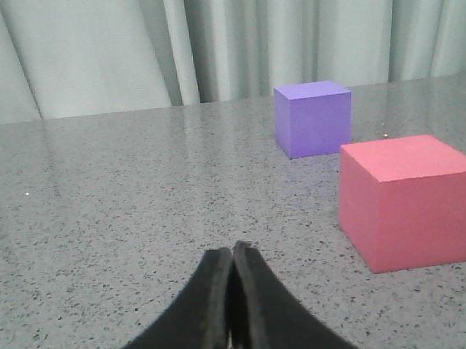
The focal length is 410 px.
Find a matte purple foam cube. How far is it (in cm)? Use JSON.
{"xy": [313, 119], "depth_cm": 38.7}
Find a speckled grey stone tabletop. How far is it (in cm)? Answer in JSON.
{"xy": [114, 208], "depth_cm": 33.6}
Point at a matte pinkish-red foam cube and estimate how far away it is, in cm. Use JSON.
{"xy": [412, 202], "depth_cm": 21.8}
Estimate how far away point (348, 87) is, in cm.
65.5
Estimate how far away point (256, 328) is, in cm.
7.6
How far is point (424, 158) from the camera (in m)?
0.23
